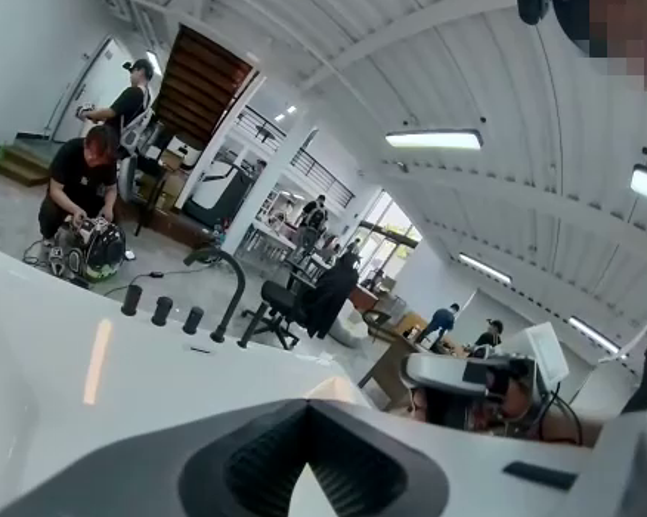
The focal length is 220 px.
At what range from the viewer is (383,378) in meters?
1.955

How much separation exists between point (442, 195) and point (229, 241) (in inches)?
126.28

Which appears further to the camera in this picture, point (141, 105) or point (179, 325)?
point (141, 105)

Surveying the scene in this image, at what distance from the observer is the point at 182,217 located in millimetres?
2657

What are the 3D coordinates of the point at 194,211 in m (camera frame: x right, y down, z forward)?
(-1.806, -0.699, 2.883)

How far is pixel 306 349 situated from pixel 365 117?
294.8cm

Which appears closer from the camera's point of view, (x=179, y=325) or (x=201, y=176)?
(x=179, y=325)

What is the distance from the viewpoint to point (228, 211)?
3081mm

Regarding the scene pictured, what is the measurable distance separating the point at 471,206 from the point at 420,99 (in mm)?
1746

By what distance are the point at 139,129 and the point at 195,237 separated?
59.63 inches

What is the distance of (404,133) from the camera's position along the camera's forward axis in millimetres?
2156

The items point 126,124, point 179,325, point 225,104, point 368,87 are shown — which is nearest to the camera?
point 179,325

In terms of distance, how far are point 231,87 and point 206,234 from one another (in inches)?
88.18

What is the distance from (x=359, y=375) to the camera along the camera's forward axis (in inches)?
92.50

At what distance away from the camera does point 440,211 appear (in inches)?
147.22

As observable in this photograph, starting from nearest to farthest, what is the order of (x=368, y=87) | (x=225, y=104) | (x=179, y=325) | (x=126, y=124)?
1. (x=179, y=325)
2. (x=126, y=124)
3. (x=368, y=87)
4. (x=225, y=104)

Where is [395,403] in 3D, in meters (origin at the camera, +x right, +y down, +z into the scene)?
(0.695, 1.341, 1.791)

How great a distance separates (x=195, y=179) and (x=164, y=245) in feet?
3.488

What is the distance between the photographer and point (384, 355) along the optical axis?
2051 mm

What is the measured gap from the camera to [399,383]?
184.9 centimetres

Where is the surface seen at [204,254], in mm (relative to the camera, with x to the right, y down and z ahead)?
(-337, -17, 589)

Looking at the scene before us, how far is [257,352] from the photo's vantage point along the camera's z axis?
747 mm

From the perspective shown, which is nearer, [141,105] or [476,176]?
[141,105]
